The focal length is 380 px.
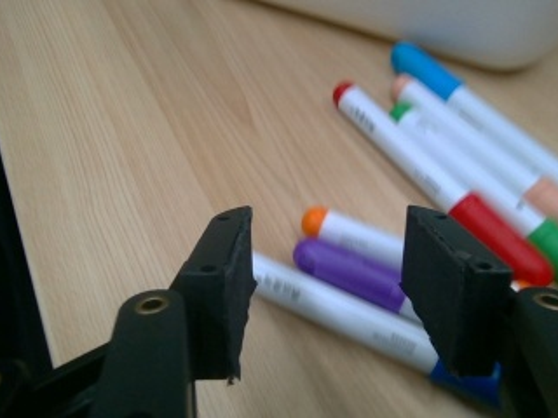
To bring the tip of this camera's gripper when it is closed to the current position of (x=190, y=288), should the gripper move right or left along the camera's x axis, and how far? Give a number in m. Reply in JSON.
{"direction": "left", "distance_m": 0.031}

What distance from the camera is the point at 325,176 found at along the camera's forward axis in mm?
190

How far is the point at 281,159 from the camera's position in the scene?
196mm

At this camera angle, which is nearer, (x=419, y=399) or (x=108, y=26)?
(x=419, y=399)

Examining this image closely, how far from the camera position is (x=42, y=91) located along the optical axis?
22.4cm

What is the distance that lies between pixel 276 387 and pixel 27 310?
17.0 centimetres

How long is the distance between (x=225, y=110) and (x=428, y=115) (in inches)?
4.27

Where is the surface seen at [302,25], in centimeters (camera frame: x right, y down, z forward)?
(1.6, -12.1, 24.8)

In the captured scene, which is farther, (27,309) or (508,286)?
(27,309)

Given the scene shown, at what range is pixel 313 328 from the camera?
0.506ft

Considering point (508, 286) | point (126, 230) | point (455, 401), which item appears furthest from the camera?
point (126, 230)

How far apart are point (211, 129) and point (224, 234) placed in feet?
0.43

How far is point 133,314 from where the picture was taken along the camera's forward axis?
0.214ft

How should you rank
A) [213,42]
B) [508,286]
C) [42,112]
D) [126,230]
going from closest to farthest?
[508,286] → [126,230] → [42,112] → [213,42]

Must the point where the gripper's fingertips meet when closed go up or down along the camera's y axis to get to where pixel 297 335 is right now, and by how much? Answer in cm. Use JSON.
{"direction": "down", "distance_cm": 4.5}

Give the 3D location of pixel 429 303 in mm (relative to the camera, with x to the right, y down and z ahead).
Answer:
(34, 21, 83)

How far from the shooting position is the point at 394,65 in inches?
8.61

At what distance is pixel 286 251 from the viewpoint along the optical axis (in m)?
0.17

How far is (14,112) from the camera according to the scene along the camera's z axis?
21.7 centimetres

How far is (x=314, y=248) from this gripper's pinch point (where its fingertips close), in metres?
0.04

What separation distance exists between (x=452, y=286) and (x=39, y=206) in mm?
188

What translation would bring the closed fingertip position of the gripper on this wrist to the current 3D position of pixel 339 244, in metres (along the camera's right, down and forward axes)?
(0.010, 0.008, 0.043)

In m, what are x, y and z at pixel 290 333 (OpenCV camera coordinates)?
(0.005, 0.051, 0.154)

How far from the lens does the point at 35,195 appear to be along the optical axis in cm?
18.9

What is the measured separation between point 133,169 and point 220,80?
0.07 m

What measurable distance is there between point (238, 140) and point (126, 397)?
165 mm

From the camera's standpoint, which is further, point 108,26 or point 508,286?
point 108,26
